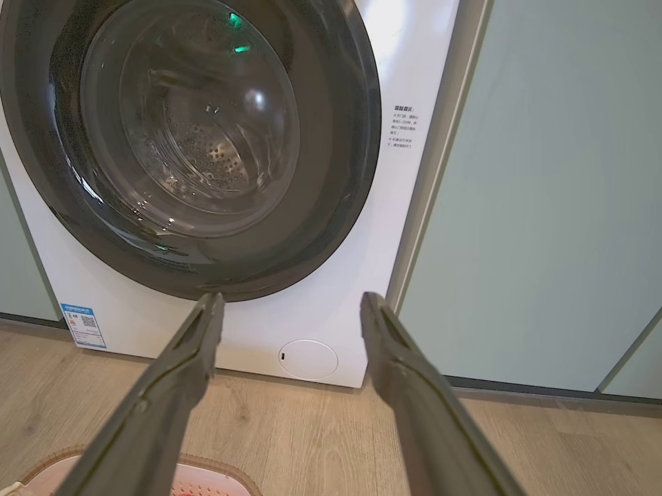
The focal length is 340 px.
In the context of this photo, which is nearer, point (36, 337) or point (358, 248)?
point (358, 248)

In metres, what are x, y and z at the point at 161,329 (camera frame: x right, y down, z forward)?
(-0.319, 0.154, 0.603)

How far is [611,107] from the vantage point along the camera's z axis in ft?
1.449

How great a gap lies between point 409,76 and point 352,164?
11.8 centimetres

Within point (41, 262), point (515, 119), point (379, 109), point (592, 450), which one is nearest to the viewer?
point (379, 109)

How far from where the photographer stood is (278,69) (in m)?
0.391

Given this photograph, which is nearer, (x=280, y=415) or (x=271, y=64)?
(x=271, y=64)

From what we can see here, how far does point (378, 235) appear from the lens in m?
0.501

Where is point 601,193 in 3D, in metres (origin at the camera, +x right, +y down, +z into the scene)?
(0.367, -0.074, 0.498)

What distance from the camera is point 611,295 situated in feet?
1.929

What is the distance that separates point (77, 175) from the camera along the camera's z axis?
1.426 ft

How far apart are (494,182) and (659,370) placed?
0.548 meters

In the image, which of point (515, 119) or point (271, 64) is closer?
point (271, 64)

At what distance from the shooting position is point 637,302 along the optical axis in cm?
59.9

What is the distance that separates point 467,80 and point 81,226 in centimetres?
55.8

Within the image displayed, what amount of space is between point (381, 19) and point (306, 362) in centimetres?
54.2

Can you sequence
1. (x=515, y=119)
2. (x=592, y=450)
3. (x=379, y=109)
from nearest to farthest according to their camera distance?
(x=379, y=109), (x=515, y=119), (x=592, y=450)

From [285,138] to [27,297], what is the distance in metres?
0.611

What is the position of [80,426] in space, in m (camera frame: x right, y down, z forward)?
(-0.437, 0.314, 0.535)

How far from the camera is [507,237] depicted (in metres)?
0.525

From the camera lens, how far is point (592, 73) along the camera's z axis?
421 millimetres

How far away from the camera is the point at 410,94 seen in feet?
1.343

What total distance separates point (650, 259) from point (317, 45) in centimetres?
58.4
